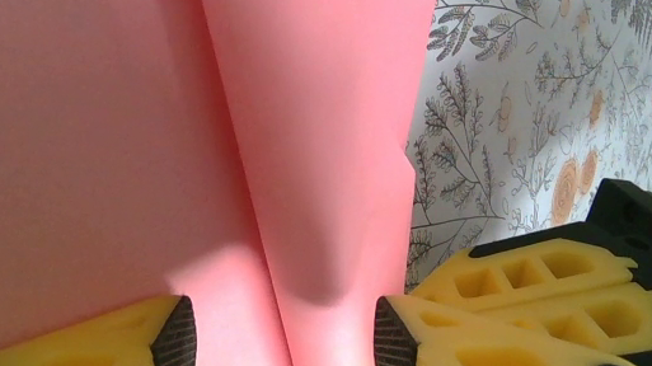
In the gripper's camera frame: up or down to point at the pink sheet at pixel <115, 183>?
up
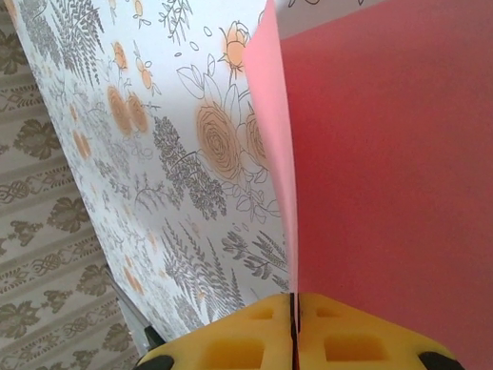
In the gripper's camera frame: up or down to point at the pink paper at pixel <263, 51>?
up
